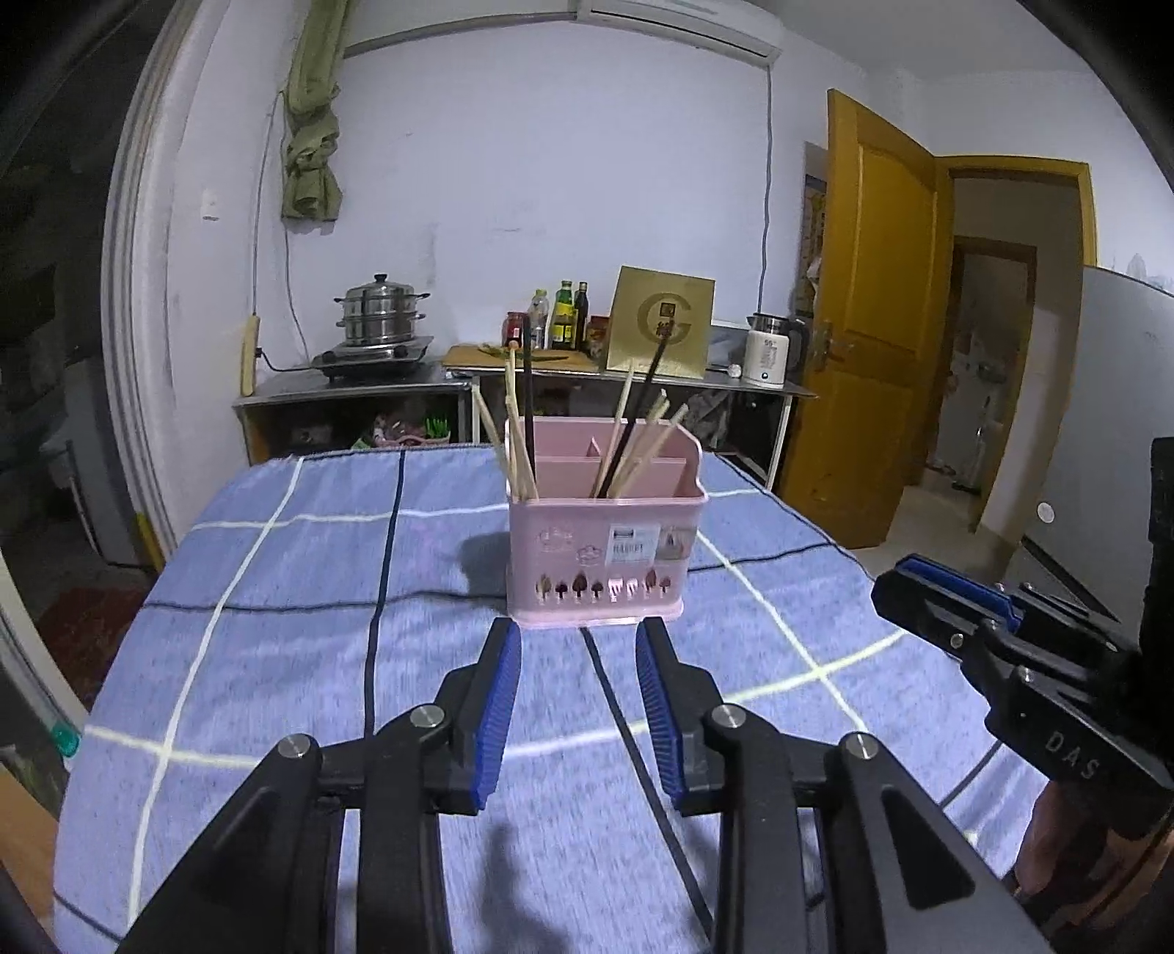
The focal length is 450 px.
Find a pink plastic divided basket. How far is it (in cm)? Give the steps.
Position in the image: (588, 561)
Opposite edges: (510, 521), (698, 526)
Span in the image = sqrt((698 - 510)**2 + (526 - 521)**2) = 188 px
Real span ~ 13.8 cm
Depth = focal length * real span / span in the image = 450 * 13.8 / 188 = 33.0 cm
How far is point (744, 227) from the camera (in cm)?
147.2
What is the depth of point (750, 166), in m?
1.338
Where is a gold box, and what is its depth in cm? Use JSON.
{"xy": [650, 299], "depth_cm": 115.4}
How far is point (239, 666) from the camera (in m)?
0.256
